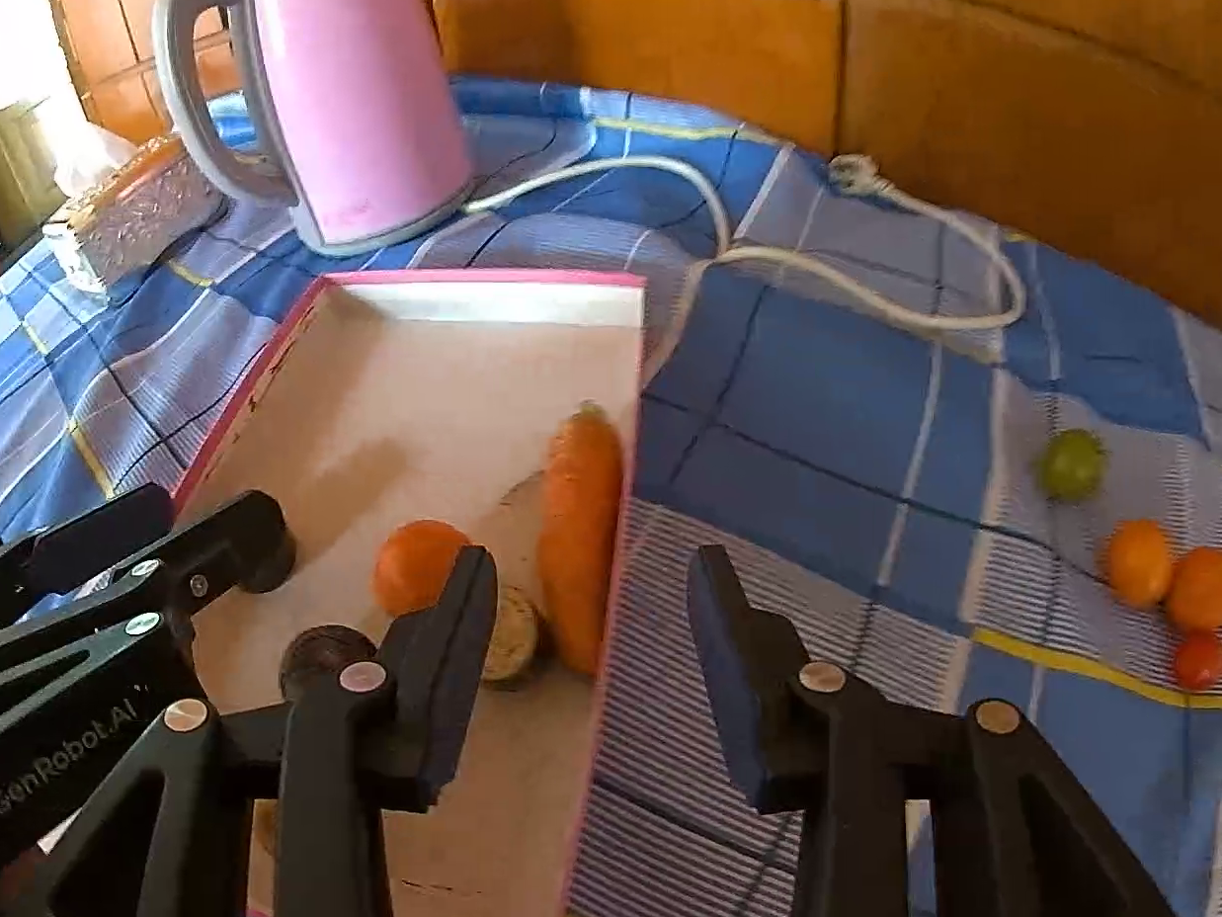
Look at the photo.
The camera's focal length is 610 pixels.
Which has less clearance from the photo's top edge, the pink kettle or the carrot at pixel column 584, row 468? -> the pink kettle
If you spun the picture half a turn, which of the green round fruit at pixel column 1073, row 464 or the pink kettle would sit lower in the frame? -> the pink kettle
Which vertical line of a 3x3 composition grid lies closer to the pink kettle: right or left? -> left
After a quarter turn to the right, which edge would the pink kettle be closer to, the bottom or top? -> top
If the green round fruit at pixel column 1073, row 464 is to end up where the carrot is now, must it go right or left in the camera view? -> left
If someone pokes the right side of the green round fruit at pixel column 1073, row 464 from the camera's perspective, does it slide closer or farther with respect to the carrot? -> closer
